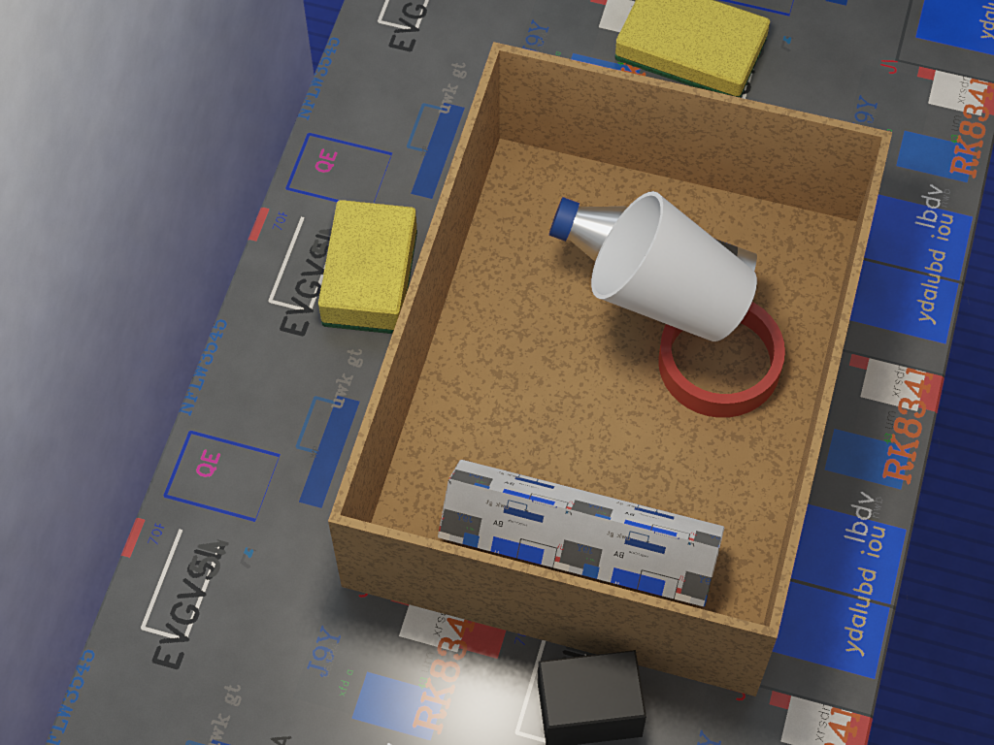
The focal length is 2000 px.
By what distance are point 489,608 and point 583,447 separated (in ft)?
0.512

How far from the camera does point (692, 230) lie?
1.375m

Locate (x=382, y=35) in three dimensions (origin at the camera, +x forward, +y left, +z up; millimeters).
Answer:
(1634, 93, 276)

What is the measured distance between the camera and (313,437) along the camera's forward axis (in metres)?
1.468

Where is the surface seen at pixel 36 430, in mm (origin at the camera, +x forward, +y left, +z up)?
(1665, 384, -48)

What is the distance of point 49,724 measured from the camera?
1901 mm

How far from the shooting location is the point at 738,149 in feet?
4.944

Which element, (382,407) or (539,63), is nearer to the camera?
(382,407)

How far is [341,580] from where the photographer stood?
1404 mm

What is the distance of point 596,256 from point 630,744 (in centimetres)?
35.1

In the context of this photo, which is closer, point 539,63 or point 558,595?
point 558,595

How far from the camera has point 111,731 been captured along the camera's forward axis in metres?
1.368

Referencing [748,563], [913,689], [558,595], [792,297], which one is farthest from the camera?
[913,689]

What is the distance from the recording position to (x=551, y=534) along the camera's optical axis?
138.4 cm

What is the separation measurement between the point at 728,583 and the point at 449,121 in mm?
443

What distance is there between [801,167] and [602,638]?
1.306 ft

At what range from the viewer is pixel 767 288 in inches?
59.87

